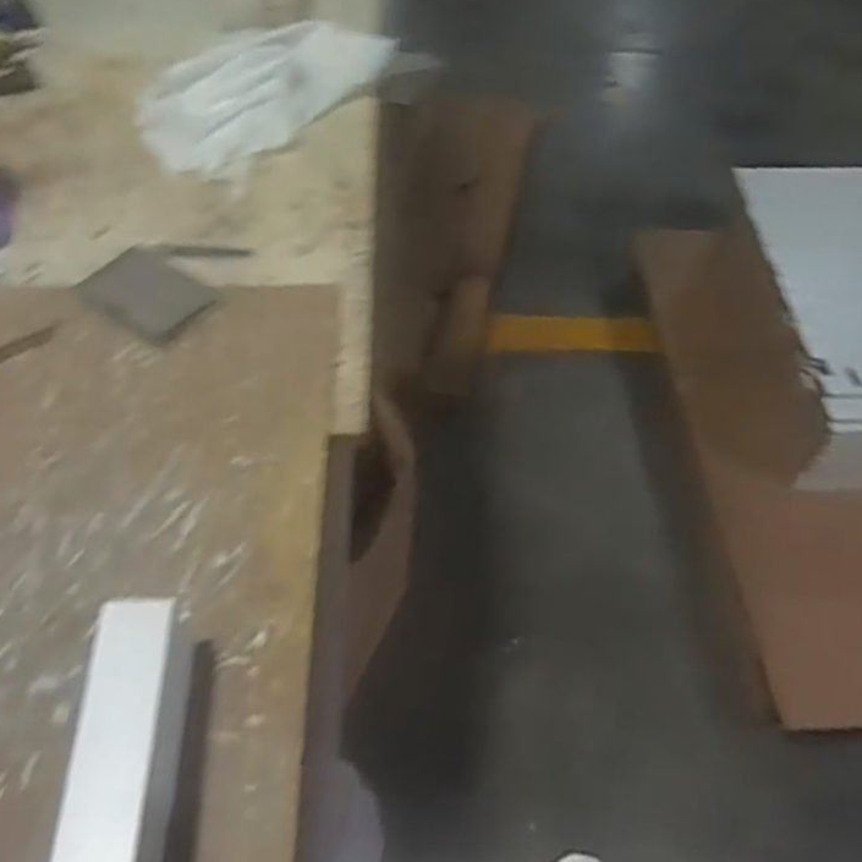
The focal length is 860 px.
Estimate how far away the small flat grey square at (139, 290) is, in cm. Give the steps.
Edge pixels: (105, 265), (189, 327)
True size: about 9.3 cm
Size in pixels = sqrt((189 - 105)^2 + (327 - 265)^2) = 104 px
Distance from the camera = focal length * true size / size in pixels = 860 * 9.3 / 104 = 76.9 cm
